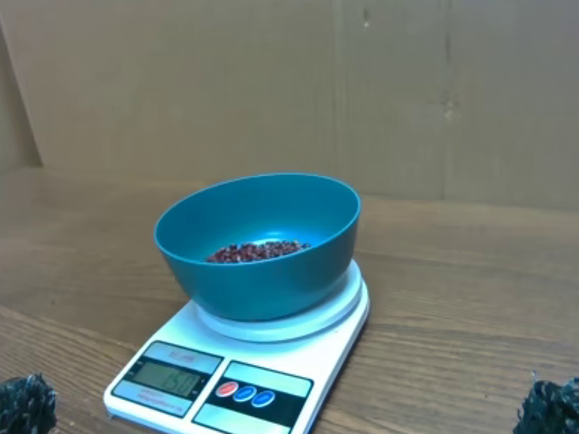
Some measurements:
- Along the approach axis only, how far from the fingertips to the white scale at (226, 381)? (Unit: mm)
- 195 millimeters
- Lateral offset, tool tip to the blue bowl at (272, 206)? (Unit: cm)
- 2.0 centimeters to the left
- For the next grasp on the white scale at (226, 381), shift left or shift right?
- left
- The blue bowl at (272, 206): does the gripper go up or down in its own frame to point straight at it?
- down
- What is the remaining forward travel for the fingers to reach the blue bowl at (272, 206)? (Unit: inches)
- 14.4 inches
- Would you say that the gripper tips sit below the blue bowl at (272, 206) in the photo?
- yes
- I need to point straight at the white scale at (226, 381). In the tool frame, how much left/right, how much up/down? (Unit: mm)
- 46 millimeters to the left, then 170 millimeters down
